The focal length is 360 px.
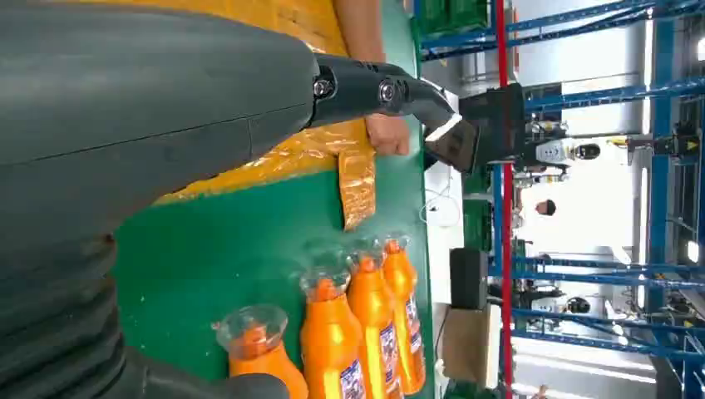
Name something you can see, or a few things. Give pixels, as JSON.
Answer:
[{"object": "sheet", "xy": [308, 158]}]

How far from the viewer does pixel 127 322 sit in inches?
9.89

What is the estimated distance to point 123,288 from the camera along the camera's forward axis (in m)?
0.249

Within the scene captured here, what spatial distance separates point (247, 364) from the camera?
0.312 metres

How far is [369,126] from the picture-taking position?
1.914 feet

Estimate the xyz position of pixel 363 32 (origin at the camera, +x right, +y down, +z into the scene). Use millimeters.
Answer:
(7, -251, 525)

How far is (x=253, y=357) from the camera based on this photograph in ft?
1.030

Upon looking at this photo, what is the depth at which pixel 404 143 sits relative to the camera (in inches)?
24.32

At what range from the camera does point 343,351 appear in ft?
1.357

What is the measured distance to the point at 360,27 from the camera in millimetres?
521
